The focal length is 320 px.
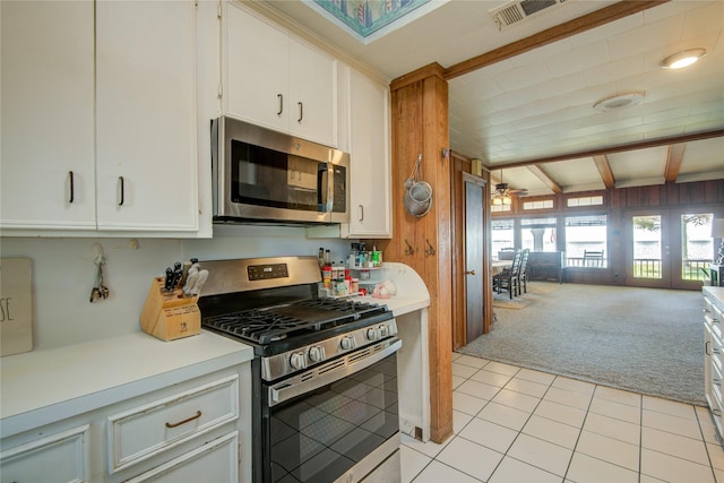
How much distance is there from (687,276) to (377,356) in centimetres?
1002

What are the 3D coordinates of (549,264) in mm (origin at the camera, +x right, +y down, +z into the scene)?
(5617, 679, 9711)

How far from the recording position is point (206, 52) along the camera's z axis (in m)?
1.43

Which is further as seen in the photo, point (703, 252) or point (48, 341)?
point (703, 252)

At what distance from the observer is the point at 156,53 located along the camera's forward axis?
4.20ft

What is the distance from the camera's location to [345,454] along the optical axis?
1.47 meters

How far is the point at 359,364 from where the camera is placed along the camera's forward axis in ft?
5.01

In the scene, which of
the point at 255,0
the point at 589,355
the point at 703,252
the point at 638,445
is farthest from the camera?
the point at 703,252

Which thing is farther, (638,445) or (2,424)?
(638,445)

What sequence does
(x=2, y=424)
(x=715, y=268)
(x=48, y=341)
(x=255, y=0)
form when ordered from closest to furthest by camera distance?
(x=2, y=424) < (x=48, y=341) < (x=255, y=0) < (x=715, y=268)

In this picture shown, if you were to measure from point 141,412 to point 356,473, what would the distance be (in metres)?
1.01

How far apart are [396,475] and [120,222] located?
1.77 metres

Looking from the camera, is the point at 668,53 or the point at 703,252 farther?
the point at 703,252

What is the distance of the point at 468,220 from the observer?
4.04m

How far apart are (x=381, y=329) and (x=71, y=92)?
1570mm

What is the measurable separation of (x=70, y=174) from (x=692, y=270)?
11.3m

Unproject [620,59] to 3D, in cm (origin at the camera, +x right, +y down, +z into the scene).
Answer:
(185, -131, 232)

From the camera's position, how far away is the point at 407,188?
2230mm

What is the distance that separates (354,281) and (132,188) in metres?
1.43

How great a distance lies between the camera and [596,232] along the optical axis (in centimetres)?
920

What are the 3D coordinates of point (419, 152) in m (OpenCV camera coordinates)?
(0.40, -0.62, 2.24)

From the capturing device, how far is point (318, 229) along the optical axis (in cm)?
212

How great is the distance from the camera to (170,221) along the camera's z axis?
51.8 inches
